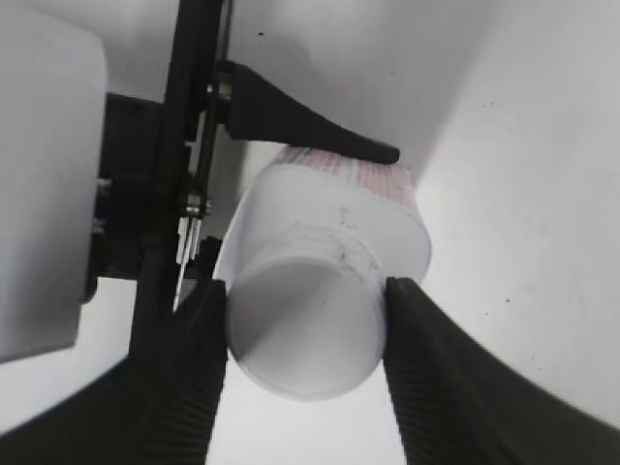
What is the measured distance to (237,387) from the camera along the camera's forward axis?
26.9 centimetres

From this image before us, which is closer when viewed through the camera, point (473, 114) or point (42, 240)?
point (42, 240)

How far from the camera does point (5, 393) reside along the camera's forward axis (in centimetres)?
29.7

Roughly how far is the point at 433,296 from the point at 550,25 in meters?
0.129

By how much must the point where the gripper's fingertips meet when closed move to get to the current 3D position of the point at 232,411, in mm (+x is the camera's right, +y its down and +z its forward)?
(-45, 88, 153)

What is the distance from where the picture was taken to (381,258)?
0.402 ft

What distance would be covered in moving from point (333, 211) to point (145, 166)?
6.2cm

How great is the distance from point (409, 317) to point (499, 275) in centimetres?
14.7

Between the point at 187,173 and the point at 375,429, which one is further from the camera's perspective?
the point at 375,429

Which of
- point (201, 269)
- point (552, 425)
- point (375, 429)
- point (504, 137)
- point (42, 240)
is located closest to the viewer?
point (552, 425)

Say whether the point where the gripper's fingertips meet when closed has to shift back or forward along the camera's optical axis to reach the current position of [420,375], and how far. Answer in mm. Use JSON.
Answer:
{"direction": "back", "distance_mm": 31}

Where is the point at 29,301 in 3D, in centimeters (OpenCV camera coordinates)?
(-5.5, 1.7, 9.3)

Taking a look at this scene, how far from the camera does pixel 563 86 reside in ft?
0.650

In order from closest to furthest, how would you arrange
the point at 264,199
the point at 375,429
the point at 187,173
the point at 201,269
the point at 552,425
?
1. the point at 552,425
2. the point at 264,199
3. the point at 187,173
4. the point at 201,269
5. the point at 375,429

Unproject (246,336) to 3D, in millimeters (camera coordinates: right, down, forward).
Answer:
(-15, 28, 109)

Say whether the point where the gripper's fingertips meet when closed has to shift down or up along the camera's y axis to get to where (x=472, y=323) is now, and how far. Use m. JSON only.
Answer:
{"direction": "down", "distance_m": 0.028}

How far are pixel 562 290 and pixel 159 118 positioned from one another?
0.631 feet

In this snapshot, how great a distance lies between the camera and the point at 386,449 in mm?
266

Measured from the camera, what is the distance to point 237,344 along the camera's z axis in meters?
0.110

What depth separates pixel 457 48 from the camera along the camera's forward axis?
20.0cm

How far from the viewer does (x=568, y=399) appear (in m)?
0.241

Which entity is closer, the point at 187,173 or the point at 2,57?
the point at 2,57

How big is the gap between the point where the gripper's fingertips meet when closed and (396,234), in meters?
0.031

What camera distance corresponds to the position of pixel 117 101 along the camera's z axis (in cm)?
15.3

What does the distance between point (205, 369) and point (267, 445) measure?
20.8 centimetres

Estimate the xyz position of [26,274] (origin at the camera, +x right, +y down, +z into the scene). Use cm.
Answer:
(-5.4, 1.1, 9.1)
